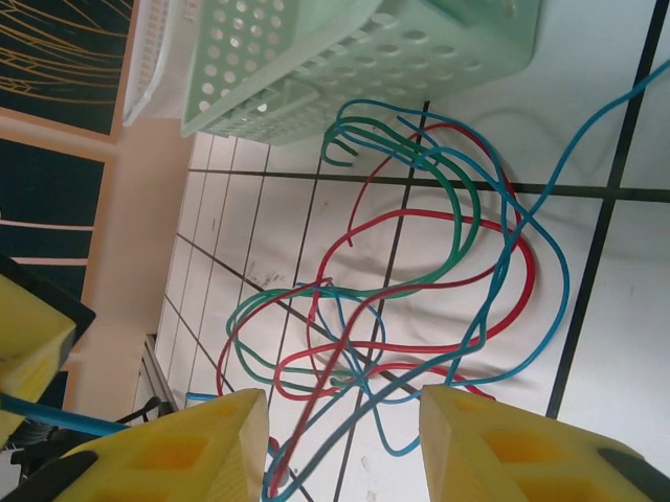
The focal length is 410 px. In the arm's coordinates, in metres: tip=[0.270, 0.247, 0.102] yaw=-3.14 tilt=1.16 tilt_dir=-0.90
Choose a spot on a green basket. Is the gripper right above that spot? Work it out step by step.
Green basket: at (345, 52)
Where the gripper would land: (557, 401)
Error right in the picture ≈ -0.020 m
Error up in the picture ≈ 0.130 m
Picture right, in the arm's axes = (cos(yaw), sin(yaw)) = (cos(-3.14), sin(-3.14)) = (-1.000, -0.002)
Picture up, in the arm's axes = (-sin(yaw), cos(yaw)) = (0.002, -1.000)
Move = error right × picture right + error up × picture up = -0.020 × (-1.000, -0.002) + 0.130 × (0.002, -1.000) = (0.020, -0.130) m
Target = tip + move = (0.270, 0.247) + (0.020, -0.130) = (0.290, 0.117) m
Distance to move = √(0.020² + (-0.130)²) = 0.132 m
Lined up (within 0.02 m)? 0.132 ≥ 0.02, so no
